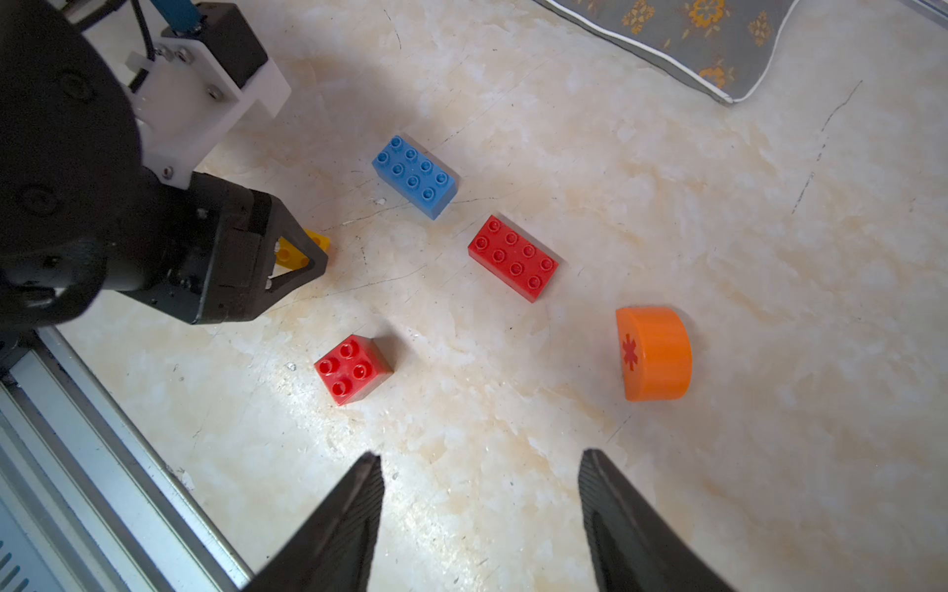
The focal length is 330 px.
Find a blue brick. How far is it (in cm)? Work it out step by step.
Pixel: (419, 179)
Edges: (383, 150), (447, 203)
Size in pixels = √((447 − 383)² + (203 − 150)²) = 83 px
True size ≈ 6.5 cm
Distance = focal length × true size / size in pixels = 330 × 6.5 / 83 = 25.8 cm
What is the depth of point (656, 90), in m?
0.303
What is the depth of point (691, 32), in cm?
27.1
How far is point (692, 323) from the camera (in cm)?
26.1
